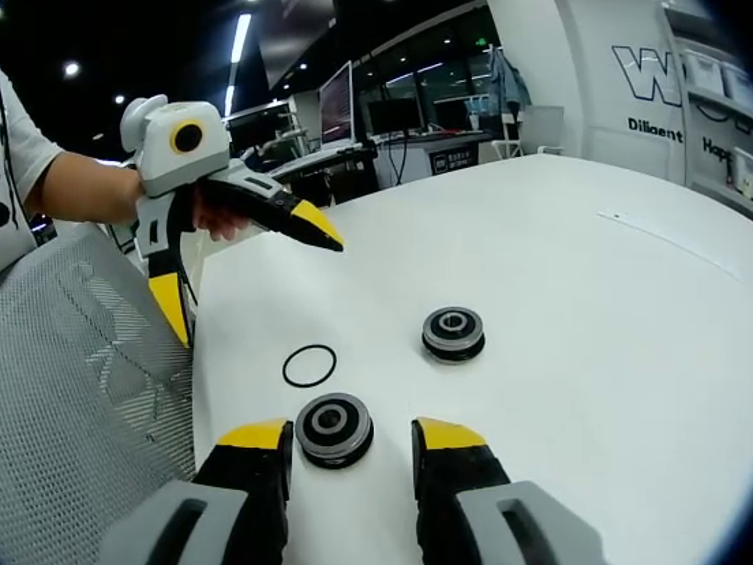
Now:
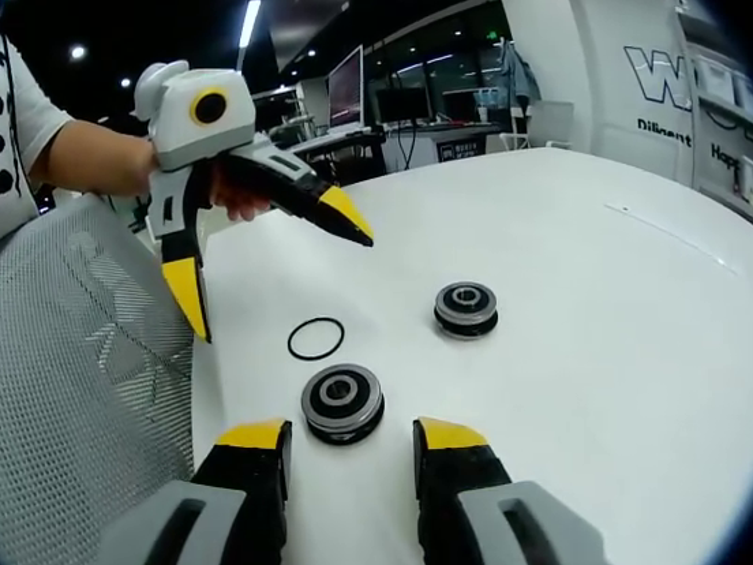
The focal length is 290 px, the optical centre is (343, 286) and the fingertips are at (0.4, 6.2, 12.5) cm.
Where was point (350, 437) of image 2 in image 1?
[342, 461]
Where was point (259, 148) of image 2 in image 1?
[235, 171]
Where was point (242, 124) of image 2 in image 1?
[217, 151]
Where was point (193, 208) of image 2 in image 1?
[176, 230]
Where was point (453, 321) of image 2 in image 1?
[441, 347]
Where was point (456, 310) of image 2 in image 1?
[443, 337]
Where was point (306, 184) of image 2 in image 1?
[278, 201]
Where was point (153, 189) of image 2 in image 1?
[140, 214]
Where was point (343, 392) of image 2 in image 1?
[333, 421]
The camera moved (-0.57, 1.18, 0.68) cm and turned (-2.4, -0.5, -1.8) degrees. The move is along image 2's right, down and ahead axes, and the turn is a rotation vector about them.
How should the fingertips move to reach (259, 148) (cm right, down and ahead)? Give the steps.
Same point in image 1: (235, 171)
Lens distortion: too large to triangulate
Estimated depth ~ 20.1 cm
Right of the camera ~ -6.5 cm
Down from the camera ~ -10.8 cm
Offset = (right, down, depth) - fingertips = (-6.5, -10.8, 20.1) - (0.4, 6.2, 12.5) = (-6.9, -17.0, 7.6) cm
Would closing now pinch that exact spot? no
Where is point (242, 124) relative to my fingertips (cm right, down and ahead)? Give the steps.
Same point in image 1: (217, 151)
Lens distortion: too large to triangulate
Estimated depth ~ 17.6 cm
Right of the camera ~ -7.3 cm
Down from the camera ~ -11.6 cm
Offset = (right, down, depth) - fingertips = (-7.3, -11.6, 17.6) - (0.4, 6.2, 12.5) = (-7.7, -17.8, 5.1) cm
Would closing now pinch that exact spot? no
